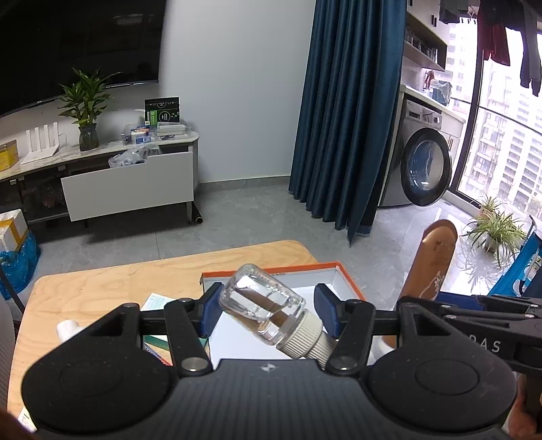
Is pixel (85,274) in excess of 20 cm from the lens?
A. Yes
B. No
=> A.
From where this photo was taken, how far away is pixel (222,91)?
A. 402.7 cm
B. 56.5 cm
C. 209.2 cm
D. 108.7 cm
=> D.
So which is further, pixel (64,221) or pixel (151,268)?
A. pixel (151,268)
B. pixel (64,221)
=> B.
